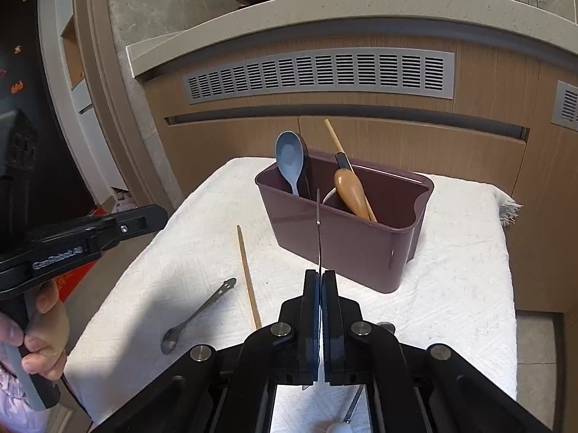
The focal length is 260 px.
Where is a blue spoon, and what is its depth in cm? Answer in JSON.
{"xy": [290, 155], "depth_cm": 31.3}
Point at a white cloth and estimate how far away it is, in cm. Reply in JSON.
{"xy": [453, 297], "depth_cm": 25.3}
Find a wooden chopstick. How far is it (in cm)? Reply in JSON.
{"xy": [244, 259], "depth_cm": 33.7}
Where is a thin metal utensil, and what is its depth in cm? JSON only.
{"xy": [172, 335], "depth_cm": 24.8}
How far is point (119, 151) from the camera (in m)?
0.601
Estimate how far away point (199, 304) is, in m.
0.284
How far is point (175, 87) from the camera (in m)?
0.541
